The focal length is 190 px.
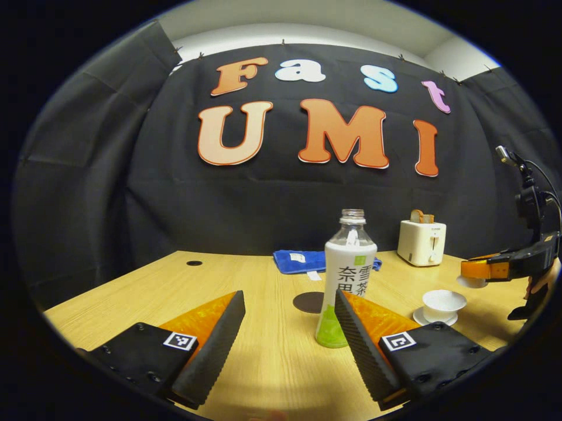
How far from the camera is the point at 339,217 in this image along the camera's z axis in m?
0.687

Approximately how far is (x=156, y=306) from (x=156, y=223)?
0.538m

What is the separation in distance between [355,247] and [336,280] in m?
0.049

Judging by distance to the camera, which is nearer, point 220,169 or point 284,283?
point 284,283

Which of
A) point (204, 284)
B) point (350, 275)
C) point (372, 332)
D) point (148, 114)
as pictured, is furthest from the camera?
point (148, 114)

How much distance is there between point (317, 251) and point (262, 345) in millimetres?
530

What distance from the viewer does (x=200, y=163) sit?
668 millimetres

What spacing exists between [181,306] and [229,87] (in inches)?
36.31

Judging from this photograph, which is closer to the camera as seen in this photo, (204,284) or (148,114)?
(204,284)

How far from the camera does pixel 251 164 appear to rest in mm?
667

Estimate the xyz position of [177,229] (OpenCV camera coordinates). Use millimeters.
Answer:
(-437, 88, 696)

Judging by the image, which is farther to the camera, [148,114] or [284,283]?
[148,114]

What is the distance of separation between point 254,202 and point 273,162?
18.2 centimetres

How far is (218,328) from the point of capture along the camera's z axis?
0.084 metres

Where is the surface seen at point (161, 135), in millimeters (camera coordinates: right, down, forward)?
(-535, -382, 647)

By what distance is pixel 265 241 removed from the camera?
0.701 meters

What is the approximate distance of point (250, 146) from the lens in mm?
660

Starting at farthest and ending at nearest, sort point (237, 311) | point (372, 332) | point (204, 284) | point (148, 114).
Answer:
point (148, 114), point (204, 284), point (237, 311), point (372, 332)

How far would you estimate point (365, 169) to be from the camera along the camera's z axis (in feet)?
2.167

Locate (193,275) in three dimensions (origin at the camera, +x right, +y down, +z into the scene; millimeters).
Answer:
(-252, 209, 463)

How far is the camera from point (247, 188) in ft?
2.225

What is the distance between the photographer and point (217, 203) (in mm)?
685

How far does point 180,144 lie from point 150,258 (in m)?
0.602
